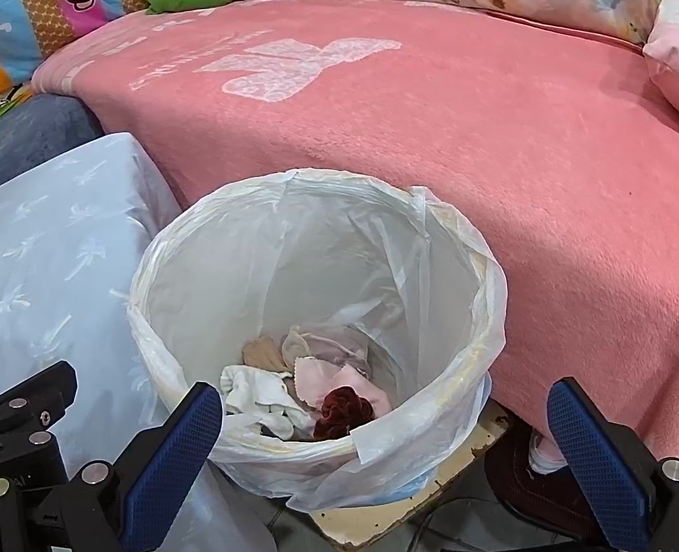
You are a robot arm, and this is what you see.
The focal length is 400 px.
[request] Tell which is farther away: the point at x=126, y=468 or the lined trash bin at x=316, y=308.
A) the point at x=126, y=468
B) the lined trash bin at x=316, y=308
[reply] B
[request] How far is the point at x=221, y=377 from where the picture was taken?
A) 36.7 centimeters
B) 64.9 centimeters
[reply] A
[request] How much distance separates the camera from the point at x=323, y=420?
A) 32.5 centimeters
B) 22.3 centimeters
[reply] A
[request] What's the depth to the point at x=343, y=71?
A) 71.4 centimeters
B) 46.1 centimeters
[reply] B
